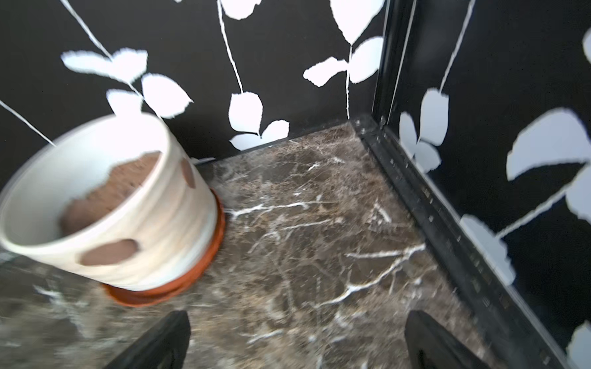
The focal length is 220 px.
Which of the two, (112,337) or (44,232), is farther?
(112,337)

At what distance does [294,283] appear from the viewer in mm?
324

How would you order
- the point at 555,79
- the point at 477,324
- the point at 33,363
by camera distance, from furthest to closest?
the point at 33,363 → the point at 477,324 → the point at 555,79

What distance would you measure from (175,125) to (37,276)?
13.71 inches

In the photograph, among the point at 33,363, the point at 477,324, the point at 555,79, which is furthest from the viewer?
the point at 33,363

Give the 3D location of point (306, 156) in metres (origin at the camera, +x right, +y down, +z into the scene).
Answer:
(0.023, -0.054, 0.467)

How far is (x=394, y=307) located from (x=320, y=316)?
3.83 inches

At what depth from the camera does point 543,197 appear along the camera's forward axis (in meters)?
0.273

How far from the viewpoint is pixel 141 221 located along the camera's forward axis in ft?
0.779

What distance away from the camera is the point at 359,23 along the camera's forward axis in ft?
1.264

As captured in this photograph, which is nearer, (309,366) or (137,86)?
(309,366)

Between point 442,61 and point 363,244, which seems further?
point 442,61

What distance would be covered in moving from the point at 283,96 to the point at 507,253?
439 millimetres

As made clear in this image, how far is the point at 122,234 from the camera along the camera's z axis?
228 millimetres

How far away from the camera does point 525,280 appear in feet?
1.003

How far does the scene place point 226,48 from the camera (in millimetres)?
373

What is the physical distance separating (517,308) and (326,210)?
0.916 ft

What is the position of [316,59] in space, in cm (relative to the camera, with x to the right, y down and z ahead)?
(3.8, -21.0, 41.1)

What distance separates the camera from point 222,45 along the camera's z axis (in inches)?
14.53

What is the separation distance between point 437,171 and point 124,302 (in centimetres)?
56.4

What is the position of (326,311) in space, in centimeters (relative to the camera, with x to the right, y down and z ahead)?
(4.2, 16.1, 29.7)

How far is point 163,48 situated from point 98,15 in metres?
0.079

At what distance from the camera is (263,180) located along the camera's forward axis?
17.50 inches
